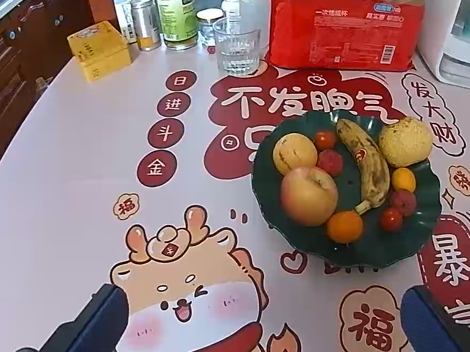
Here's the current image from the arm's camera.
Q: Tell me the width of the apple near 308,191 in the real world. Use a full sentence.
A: For the apple near 308,191, the width is 6 cm.
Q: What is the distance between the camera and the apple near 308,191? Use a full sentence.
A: The apple near 308,191 has a depth from the camera of 33 cm.
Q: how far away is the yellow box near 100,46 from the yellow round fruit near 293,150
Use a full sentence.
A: The direct distance between the yellow round fruit near 293,150 and the yellow box near 100,46 works out to 46 cm.
